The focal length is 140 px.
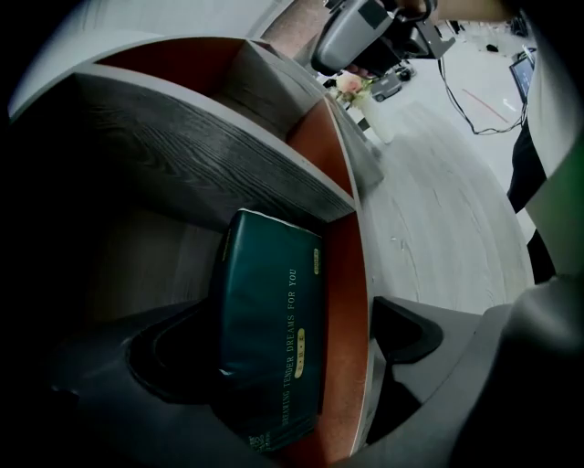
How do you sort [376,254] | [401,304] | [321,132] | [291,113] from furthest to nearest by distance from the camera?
[376,254] → [291,113] → [321,132] → [401,304]

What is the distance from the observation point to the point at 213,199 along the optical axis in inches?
3.87

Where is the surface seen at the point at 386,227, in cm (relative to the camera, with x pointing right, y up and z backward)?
(30.1, 2.0, -40.3)

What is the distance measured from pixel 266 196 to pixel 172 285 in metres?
0.13

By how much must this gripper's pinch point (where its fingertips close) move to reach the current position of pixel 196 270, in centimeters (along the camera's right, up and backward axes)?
(-11.5, 1.3, -2.0)

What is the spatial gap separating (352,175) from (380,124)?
512 mm

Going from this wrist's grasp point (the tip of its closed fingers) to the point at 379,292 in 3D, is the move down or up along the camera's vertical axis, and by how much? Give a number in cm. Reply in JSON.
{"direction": "down", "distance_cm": 12.3}

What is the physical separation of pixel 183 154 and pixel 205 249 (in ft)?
0.37

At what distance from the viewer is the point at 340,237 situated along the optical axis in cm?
11.1

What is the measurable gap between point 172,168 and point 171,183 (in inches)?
1.77

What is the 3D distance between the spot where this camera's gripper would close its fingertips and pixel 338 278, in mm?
33

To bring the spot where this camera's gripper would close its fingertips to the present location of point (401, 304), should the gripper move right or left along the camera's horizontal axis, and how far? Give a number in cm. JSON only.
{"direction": "right", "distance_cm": 5.3}

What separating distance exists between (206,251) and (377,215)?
500 millimetres

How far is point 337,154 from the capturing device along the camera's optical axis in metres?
0.15

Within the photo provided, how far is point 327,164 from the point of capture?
15.8 centimetres

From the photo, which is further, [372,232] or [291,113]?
[372,232]

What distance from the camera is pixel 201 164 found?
7.4 centimetres

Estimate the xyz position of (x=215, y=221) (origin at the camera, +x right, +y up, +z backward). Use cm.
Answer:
(-8.2, 1.2, -13.2)

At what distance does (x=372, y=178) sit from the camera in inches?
18.23

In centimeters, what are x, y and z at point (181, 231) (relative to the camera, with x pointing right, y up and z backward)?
(-12.7, 0.2, -12.9)

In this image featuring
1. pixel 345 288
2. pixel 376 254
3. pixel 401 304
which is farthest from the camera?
pixel 376 254

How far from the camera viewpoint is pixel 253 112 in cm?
26.4

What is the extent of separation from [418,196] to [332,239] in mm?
438

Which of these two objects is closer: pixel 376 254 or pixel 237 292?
pixel 237 292

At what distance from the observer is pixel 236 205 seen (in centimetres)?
10.6

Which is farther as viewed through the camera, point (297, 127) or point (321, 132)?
point (297, 127)

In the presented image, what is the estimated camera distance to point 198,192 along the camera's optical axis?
0.09 metres
